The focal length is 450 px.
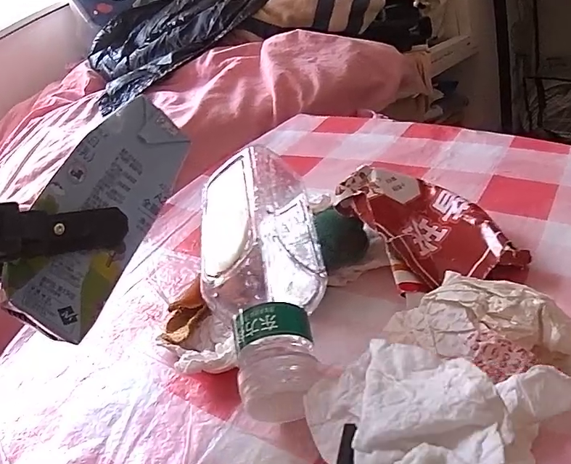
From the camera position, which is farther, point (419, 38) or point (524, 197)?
point (419, 38)

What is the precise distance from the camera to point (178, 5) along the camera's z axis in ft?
3.12

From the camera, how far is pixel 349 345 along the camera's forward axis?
0.673 ft

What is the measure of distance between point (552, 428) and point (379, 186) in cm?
15.8

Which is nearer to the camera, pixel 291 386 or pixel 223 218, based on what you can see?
pixel 291 386

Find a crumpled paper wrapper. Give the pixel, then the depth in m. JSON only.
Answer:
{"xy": [498, 323], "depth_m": 0.152}

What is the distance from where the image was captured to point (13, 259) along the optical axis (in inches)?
6.39

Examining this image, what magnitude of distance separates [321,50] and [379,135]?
0.846ft

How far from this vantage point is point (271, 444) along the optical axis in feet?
0.56

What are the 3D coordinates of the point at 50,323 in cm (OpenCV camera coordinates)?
(-10.4, 3.2, 17.3)

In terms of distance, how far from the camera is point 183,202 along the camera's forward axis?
39.2 centimetres

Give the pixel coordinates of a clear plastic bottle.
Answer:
[259, 272]

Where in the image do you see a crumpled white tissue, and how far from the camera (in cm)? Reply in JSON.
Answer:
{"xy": [426, 425], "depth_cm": 9.2}

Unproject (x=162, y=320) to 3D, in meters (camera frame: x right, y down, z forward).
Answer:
(-0.078, 0.051, 0.270)

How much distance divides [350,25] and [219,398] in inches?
25.32

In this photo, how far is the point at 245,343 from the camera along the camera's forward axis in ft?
0.58

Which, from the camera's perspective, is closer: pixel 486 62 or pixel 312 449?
pixel 312 449

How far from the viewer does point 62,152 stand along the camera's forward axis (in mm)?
551

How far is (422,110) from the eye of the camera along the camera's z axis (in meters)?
0.69

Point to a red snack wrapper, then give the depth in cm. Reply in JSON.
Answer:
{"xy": [440, 236], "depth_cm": 23.2}

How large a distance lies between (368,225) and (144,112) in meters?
0.13
